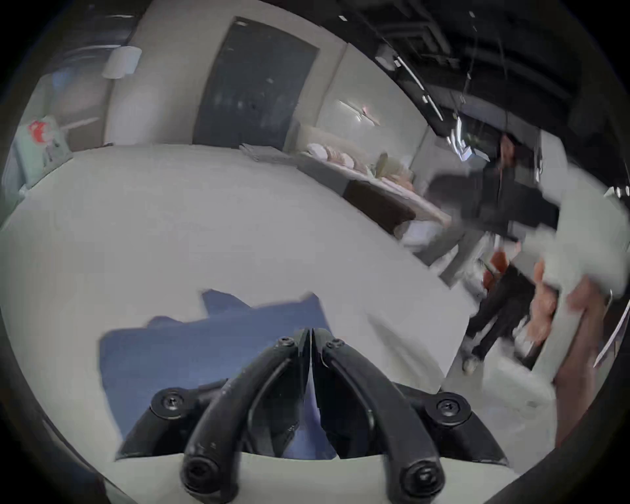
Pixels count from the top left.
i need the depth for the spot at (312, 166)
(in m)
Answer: Approx. 2.39 m.
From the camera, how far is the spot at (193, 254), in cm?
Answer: Approx. 25 cm.
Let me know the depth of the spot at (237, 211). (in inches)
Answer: Approx. 16 in.
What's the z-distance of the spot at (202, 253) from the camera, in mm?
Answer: Approx. 254 mm.
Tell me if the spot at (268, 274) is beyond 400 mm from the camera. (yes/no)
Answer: No.
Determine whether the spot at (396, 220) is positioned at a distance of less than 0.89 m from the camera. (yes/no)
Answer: No.
